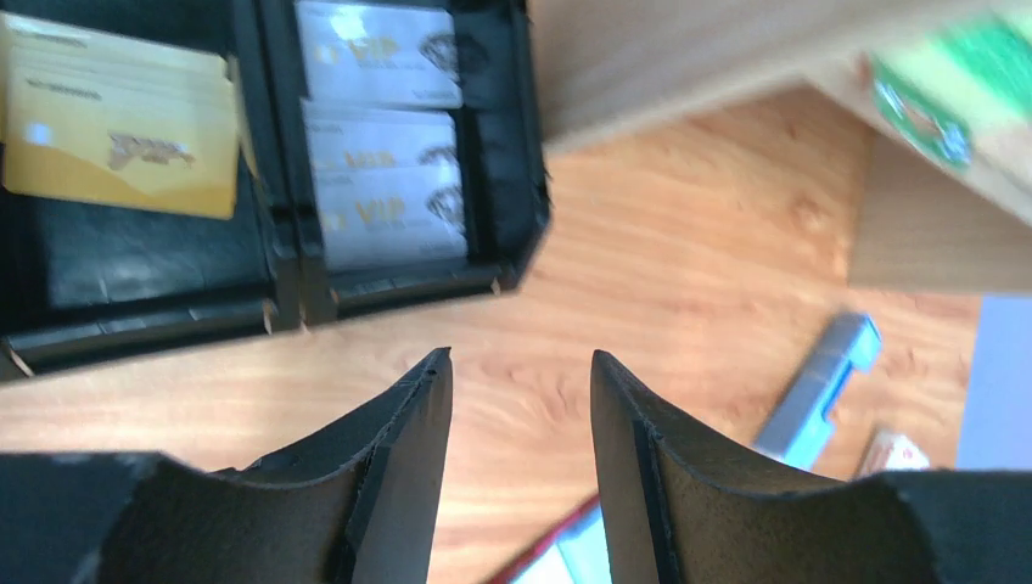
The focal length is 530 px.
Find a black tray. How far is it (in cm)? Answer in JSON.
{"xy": [130, 282], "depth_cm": 24.9}
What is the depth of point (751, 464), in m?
0.074
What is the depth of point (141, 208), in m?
0.247
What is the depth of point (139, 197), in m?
0.245
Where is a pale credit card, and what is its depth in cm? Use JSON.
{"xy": [377, 49], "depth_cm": 29.2}
